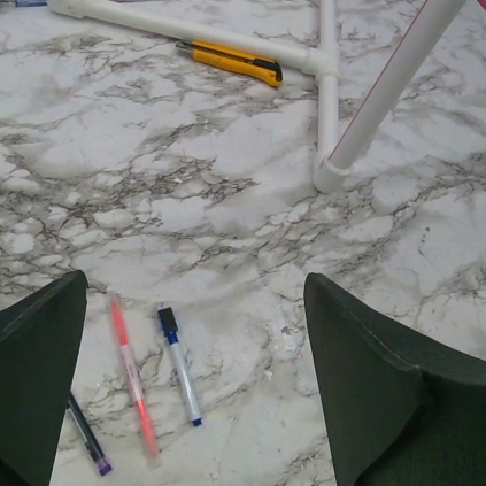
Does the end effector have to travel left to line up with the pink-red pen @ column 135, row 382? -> Yep
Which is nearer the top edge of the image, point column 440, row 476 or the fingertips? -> The fingertips
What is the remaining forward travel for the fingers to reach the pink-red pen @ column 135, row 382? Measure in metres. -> 0.061 m
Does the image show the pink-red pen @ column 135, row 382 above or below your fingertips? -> Below
